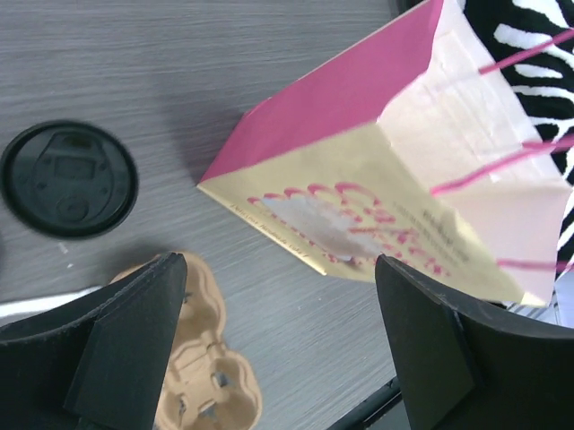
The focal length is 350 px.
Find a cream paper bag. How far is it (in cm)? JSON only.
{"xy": [332, 166], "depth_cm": 22.1}
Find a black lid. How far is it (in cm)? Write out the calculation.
Location: (68, 175)
Edge pixels: (69, 121), (69, 237)
Size in pixels = 237 − 121 = 116 px
Real size ≈ 8.2 cm
Distance from the camera = focal length × real size ÷ size in pixels = 350 × 8.2 ÷ 116 = 24.7 cm
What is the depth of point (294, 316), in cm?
45.6
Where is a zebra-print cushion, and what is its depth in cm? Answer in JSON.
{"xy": [508, 26], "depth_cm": 50.2}
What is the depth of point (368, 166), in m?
0.20
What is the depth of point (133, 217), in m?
0.36
